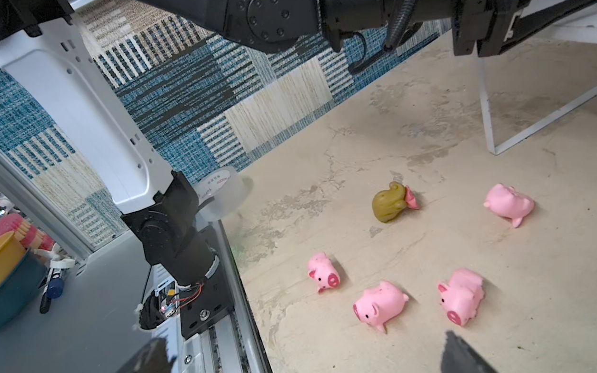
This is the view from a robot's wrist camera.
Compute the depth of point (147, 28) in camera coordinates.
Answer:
About 62.6 cm.
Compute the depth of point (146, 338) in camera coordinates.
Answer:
About 44.2 cm.
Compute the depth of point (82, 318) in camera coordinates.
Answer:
About 54.4 cm.
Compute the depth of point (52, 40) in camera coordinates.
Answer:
About 30.0 cm.
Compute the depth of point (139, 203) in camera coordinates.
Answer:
About 37.9 cm.
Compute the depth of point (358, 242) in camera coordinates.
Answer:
About 40.1 cm.
